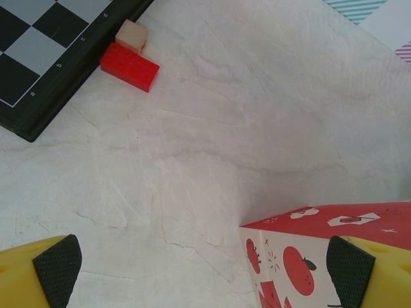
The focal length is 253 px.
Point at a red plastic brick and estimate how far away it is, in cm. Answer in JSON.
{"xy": [130, 67], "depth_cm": 30.0}
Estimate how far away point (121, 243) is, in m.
0.276
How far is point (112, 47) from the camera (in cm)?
29.6
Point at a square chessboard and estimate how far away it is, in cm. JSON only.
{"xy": [45, 58], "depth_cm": 25.5}
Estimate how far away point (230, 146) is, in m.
0.336
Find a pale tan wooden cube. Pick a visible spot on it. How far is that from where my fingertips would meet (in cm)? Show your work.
Where the fingertips would meet: pixel (204, 249), depth ≈ 9.3 cm
Pale tan wooden cube: pixel (132, 36), depth ≈ 29.7 cm
Ahead = object depth - fingertip depth = 29.7 - 9.3 = 20.4 cm
Right of the fingertips ≈ -8.4 cm
Down from the fingertips ≈ -17.6 cm
Total distance = sqrt(ahead^2 + right^2 + down^2) = sqrt(20.4^2 + (-8.4)^2 + (-17.6)^2) = 28.2 cm
